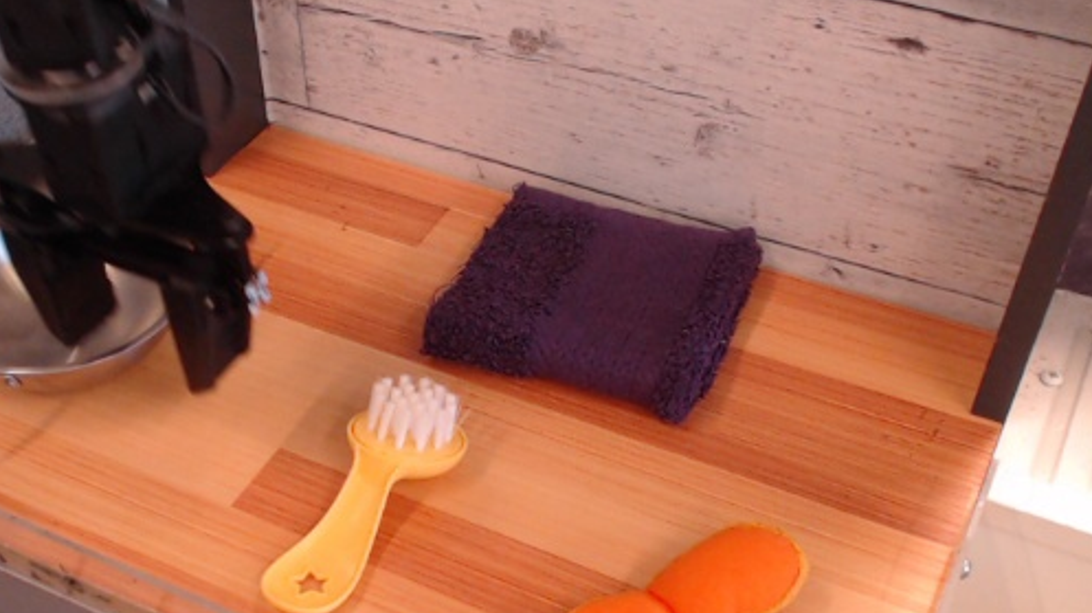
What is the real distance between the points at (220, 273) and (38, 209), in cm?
7.1
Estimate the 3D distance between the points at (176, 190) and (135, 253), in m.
0.025
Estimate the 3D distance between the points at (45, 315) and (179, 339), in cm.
6.1
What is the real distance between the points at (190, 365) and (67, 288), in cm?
5.6
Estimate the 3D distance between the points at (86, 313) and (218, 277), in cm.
8.0
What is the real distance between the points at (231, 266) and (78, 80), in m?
0.069
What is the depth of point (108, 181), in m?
0.391
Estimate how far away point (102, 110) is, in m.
0.376
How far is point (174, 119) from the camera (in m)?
0.407
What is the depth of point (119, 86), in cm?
37.2
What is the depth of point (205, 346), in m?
0.419
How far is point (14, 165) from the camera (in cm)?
42.2
